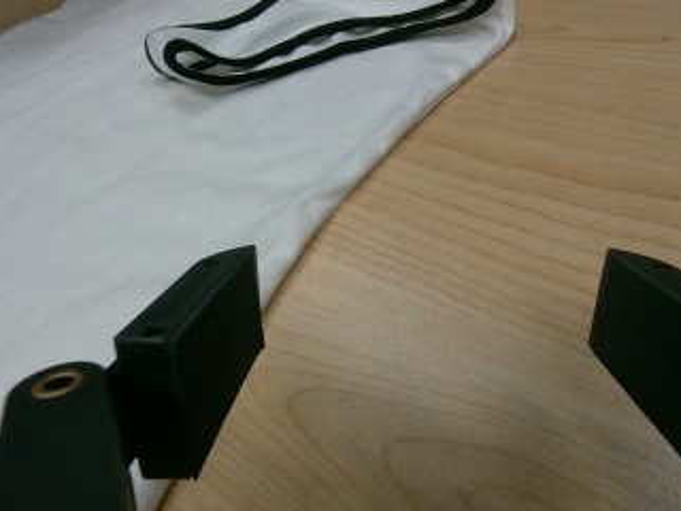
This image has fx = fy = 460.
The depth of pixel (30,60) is 31.7 cm.
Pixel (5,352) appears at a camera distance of 15.6 cm.
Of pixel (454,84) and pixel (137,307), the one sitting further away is pixel (454,84).
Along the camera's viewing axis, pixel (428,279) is 14.3 cm out.
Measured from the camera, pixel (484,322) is 12.9 cm away.
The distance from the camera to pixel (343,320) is 13.9 cm.
